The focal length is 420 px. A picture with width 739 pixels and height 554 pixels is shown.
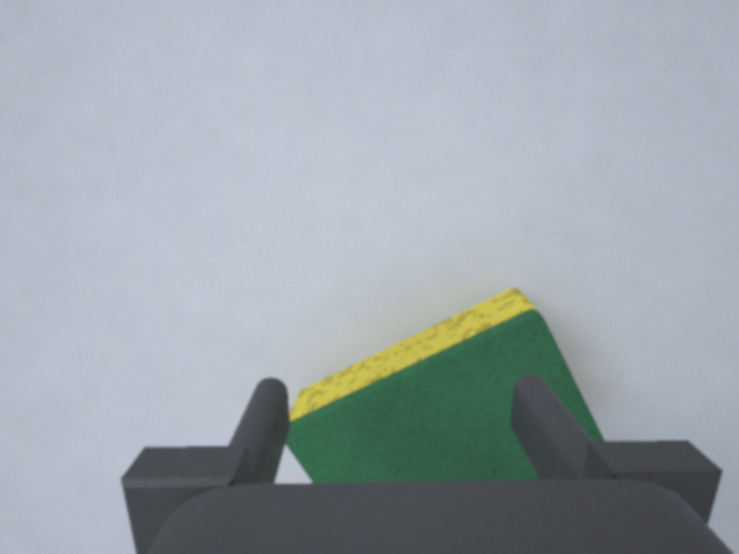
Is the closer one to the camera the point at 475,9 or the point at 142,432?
the point at 475,9

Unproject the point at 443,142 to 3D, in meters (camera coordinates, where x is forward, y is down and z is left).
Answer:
(0.155, -0.050, -0.028)

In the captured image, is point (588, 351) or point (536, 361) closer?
point (536, 361)

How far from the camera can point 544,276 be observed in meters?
0.167

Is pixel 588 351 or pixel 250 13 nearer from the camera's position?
pixel 250 13

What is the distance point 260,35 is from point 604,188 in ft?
0.454

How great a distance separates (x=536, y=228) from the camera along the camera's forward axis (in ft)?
0.530

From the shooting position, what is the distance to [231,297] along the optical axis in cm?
18.0

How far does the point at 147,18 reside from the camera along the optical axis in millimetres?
151

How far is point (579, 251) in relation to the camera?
0.535 ft

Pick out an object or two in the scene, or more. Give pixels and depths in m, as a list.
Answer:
- sponge (435, 401): 0.151 m

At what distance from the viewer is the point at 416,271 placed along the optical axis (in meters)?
0.170

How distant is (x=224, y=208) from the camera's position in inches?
6.65

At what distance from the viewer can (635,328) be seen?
6.69 inches

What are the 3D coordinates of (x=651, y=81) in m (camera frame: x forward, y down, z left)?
(0.144, -0.068, -0.098)

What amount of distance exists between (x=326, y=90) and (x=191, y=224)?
77mm

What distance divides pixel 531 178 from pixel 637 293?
2.52 inches

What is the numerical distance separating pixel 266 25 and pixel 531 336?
0.473 feet
